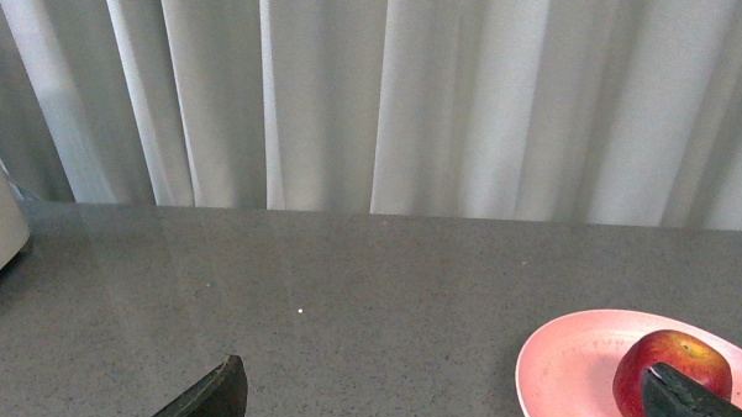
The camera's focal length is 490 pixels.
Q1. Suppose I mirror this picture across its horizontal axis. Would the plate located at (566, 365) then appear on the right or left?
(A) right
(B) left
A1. (A)

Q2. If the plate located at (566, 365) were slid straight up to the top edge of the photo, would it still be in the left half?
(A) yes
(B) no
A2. (B)

